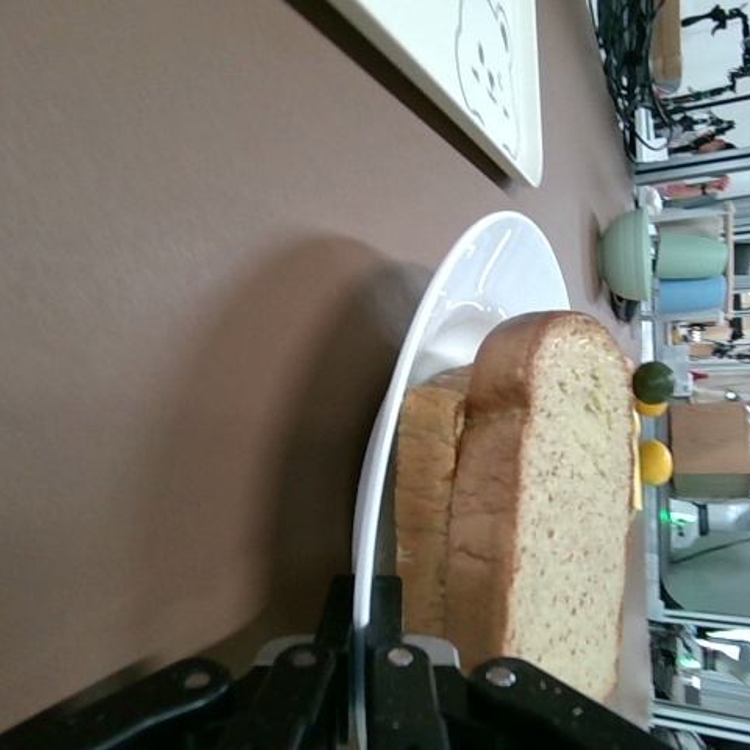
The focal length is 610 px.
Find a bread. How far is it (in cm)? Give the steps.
Pixel: (432, 421)
Edge pixels: (396, 496), (450, 501)
Apparent size = sqrt((450 - 396)^2 + (501 - 496)^2) = 54 px
True size: about 1.5 cm
Depth = focal length * true size / apparent size = 610 * 1.5 / 54 = 16.9 cm
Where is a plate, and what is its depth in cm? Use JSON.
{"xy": [466, 50], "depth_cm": 30.3}
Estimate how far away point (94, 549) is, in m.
0.11
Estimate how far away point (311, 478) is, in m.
0.17
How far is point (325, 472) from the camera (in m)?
0.18
